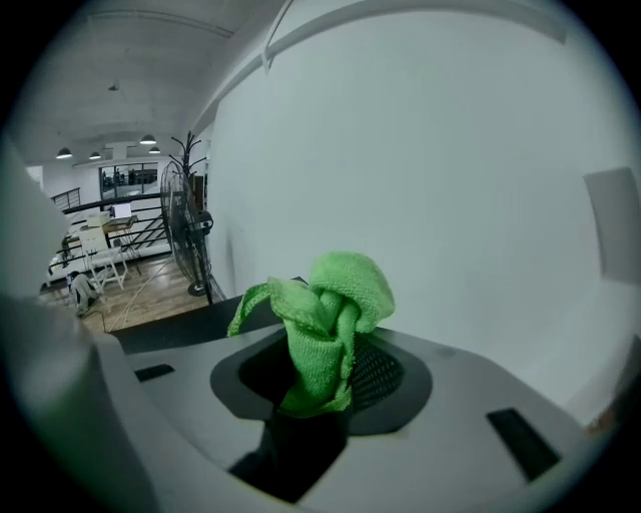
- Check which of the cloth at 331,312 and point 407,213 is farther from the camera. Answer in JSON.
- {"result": "point 407,213"}
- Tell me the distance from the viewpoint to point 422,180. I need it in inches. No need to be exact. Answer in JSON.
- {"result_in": 11}
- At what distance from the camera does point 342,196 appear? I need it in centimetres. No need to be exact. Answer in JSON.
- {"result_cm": 41}
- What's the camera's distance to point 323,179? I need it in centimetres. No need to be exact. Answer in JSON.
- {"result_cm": 44}
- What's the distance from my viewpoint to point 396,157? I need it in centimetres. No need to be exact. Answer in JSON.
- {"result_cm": 30}
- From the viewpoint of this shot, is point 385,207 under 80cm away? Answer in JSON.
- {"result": true}
